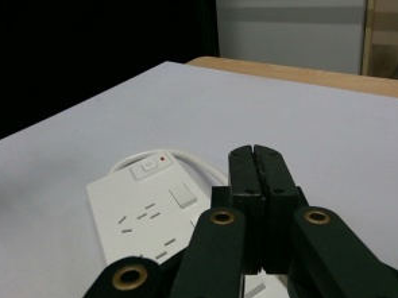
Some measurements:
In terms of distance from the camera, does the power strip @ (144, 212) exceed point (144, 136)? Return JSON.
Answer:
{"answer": false}
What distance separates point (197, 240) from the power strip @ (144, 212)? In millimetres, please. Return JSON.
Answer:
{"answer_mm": 178}
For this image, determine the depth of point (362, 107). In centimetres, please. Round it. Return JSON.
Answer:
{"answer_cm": 33}
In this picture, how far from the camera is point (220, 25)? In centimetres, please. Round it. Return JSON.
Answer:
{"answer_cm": 153}
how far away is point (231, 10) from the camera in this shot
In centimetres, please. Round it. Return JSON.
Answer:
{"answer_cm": 145}
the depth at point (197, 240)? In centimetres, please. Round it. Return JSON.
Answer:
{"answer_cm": 6}
